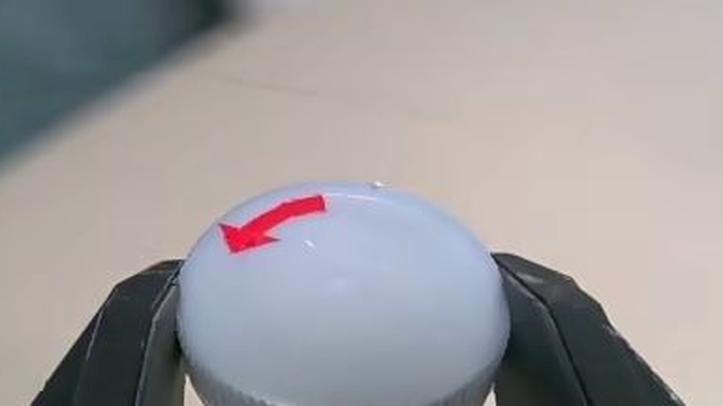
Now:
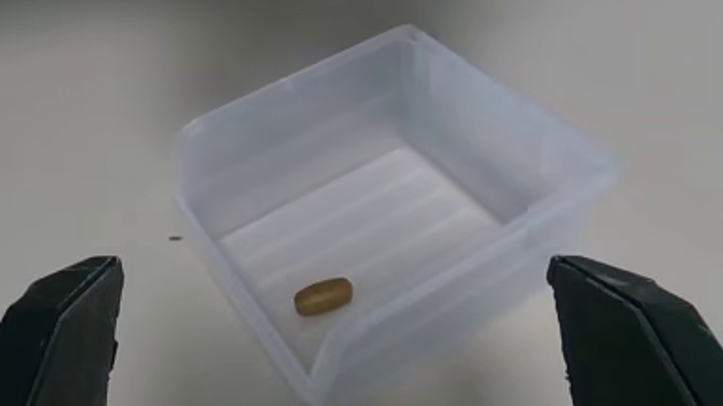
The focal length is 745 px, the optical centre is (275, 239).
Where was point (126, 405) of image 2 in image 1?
out of view
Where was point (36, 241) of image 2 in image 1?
out of view
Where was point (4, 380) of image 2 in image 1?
on the gripper
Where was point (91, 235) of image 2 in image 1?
out of view
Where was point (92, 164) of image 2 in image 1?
out of view
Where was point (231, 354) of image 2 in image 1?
out of view
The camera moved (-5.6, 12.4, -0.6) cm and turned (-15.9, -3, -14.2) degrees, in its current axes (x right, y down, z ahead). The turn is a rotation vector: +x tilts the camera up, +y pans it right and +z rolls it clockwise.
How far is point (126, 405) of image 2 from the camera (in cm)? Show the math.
Same point in image 1: out of view, so can't triangulate
Depth ≈ 21.6 cm
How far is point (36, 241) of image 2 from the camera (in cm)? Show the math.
Same point in image 1: out of view, so can't triangulate
Depth ≈ 26.0 cm
